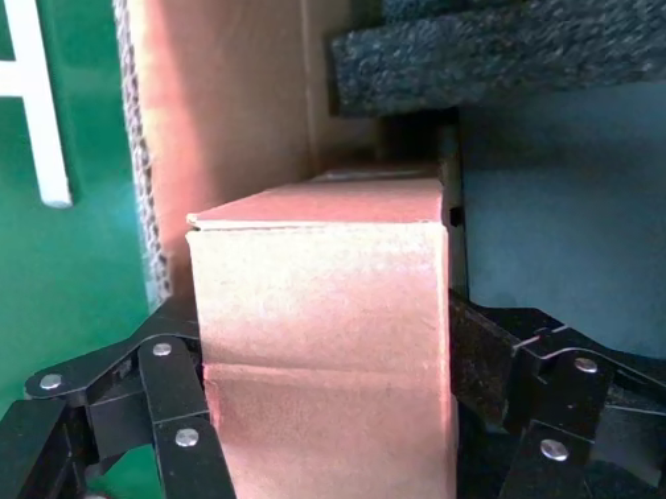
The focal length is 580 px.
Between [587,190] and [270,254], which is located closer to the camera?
[270,254]

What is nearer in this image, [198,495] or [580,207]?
[198,495]

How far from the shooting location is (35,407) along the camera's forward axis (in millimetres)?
102

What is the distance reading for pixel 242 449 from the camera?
0.132m

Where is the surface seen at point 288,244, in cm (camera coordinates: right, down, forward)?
(-1.0, -0.1, 12.1)

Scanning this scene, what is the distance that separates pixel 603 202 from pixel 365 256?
0.287 m

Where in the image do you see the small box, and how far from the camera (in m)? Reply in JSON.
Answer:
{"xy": [319, 334], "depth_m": 0.124}

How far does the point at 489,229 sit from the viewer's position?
1.258 ft

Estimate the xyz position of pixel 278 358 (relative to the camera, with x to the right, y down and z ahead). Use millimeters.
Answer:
(-12, 24, 126)

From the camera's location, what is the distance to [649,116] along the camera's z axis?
1.108 ft

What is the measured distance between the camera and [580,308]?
1.265ft

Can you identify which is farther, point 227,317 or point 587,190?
point 587,190

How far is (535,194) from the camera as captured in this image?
368 millimetres

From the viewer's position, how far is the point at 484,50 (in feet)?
0.840

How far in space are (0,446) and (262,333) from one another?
0.055 metres

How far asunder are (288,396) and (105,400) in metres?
0.040

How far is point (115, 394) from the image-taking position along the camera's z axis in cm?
11.3
